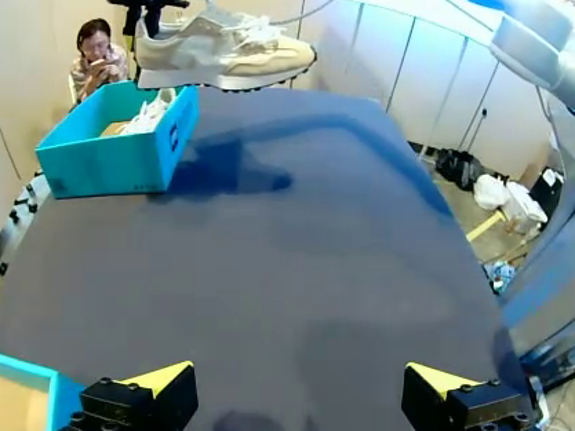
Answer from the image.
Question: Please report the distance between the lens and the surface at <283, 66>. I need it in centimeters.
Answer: Roughly 38.8 cm from the viewpoint.

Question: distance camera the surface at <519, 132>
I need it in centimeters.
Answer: Its depth is about 199.8 cm.

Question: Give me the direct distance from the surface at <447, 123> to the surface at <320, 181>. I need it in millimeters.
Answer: 2148 mm

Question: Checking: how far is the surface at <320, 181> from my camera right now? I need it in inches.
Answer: I'd estimate 25.1 in.

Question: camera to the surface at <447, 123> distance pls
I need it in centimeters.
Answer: Maybe 217.4 cm.

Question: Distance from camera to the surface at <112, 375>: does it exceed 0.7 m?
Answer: No

